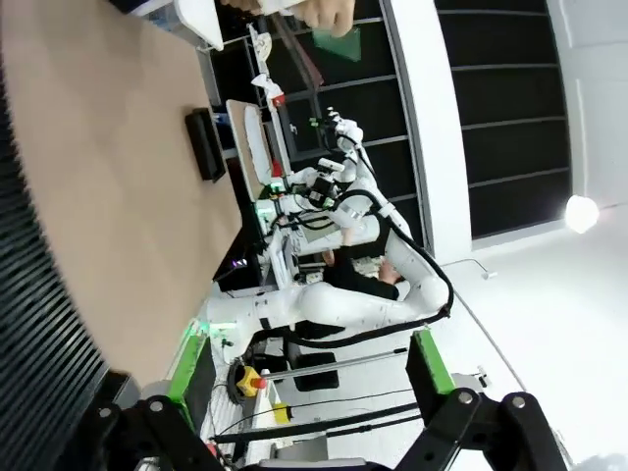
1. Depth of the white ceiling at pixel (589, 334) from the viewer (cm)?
It's 299.6 cm away.
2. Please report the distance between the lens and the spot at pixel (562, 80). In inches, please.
Roughly 169.1 in from the viewpoint.
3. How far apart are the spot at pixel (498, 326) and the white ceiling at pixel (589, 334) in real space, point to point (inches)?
The distance is about 44.0 in.
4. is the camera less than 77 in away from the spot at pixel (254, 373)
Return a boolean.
true
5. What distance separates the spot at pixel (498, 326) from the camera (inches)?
Depth: 143.8 in.
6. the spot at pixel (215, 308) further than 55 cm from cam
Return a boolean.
true
